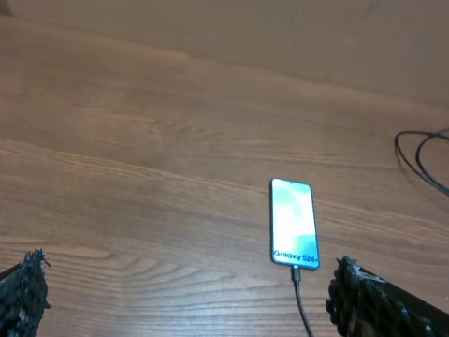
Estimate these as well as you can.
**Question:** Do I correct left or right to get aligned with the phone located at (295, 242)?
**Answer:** Right.

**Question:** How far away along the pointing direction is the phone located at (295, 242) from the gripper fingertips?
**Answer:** 12.3in.

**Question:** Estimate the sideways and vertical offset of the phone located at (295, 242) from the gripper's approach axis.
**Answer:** Right 6.4in, then down 9.7in.

